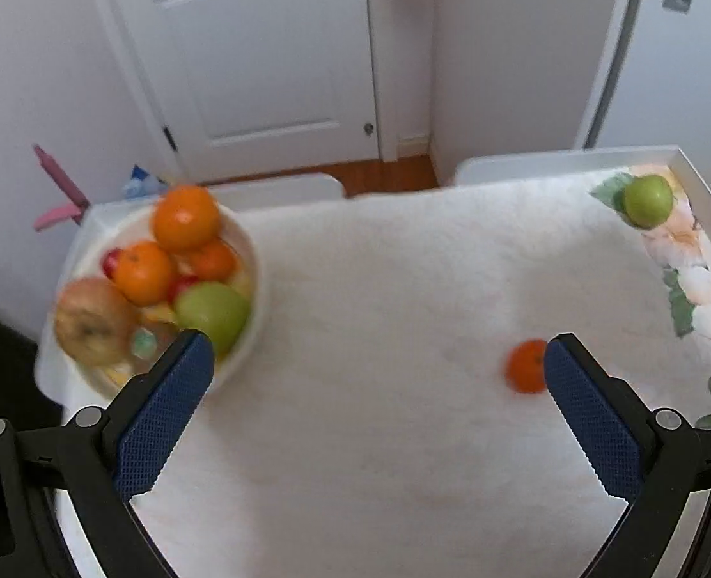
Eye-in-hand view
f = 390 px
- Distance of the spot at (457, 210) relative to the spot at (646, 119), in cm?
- around 30.1 cm
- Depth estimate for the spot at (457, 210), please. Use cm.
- around 33.4 cm
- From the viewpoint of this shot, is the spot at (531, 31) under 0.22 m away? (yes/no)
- no
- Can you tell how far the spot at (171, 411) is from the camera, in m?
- around 0.088 m
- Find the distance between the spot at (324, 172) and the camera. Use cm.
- around 139.6 cm
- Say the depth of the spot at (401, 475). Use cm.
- around 23.5 cm
